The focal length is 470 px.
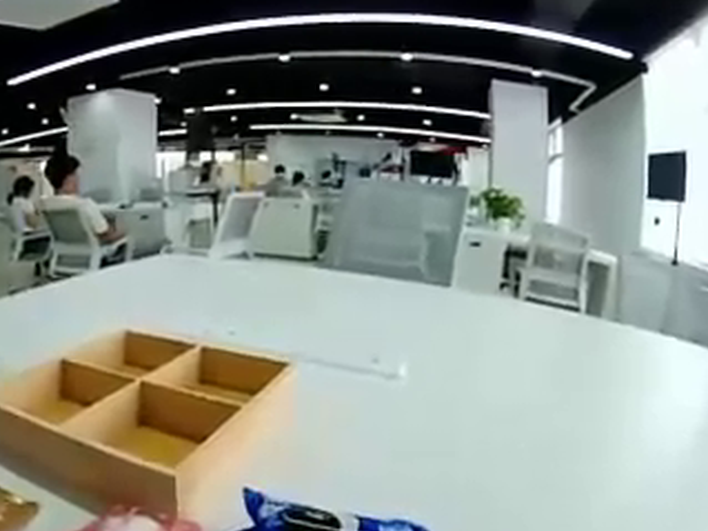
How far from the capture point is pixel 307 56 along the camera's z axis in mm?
4991

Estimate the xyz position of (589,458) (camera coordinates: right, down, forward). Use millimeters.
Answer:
(244, 165, 390)

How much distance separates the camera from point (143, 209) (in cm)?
352.2

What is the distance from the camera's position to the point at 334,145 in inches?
227.29

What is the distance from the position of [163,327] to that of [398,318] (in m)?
0.384

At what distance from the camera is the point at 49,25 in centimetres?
286.8

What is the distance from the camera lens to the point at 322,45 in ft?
16.022

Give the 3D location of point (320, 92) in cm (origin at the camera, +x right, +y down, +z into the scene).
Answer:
(-31.0, -230.4, 594.5)

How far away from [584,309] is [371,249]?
2192 millimetres

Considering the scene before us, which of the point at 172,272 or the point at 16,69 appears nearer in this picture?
the point at 172,272

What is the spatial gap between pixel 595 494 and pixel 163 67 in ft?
19.372

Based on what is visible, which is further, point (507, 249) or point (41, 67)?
point (41, 67)

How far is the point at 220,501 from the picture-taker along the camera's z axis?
273mm

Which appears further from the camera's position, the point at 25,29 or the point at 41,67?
the point at 41,67

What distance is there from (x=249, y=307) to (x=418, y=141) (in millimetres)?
5702

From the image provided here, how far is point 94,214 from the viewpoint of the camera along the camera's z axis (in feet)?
8.719

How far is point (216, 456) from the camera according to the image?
0.277 metres

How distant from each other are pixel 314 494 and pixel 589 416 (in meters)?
0.363

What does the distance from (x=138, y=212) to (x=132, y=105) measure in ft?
7.457

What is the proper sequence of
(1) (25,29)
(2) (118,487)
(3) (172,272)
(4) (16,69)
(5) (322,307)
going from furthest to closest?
(4) (16,69)
(1) (25,29)
(3) (172,272)
(5) (322,307)
(2) (118,487)

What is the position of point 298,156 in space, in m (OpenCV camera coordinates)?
(-0.629, -1.360, 5.720)

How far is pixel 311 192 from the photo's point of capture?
222.76 inches

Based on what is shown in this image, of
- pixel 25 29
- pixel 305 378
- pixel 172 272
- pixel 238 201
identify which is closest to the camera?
pixel 305 378
